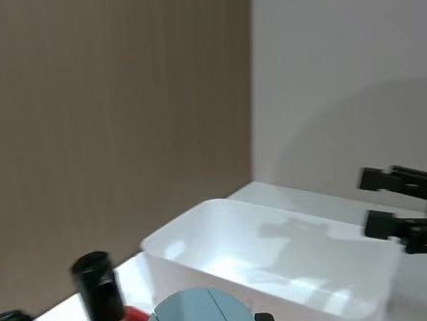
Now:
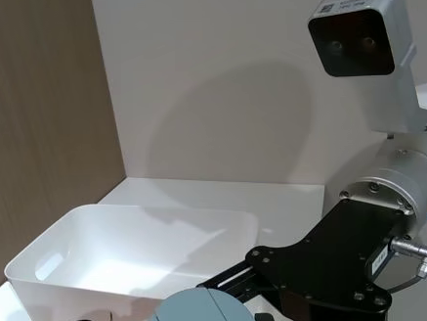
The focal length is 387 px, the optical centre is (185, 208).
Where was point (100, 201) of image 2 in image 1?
[228, 197]
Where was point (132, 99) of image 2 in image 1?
[273, 103]
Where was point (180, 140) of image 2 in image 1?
[315, 150]
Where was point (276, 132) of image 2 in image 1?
out of view
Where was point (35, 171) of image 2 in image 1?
[174, 160]
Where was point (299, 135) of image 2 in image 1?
out of view
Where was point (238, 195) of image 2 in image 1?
hidden
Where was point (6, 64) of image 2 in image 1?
[167, 58]
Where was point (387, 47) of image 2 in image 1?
out of view
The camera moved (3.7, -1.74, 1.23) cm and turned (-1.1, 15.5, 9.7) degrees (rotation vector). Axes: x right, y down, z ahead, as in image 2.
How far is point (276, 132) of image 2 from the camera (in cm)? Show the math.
Same point in image 1: out of view, so can't triangulate
Depth by eye: about 80.0 cm
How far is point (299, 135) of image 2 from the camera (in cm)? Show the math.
Same point in image 1: out of view, so can't triangulate
Depth by eye: about 78.7 cm
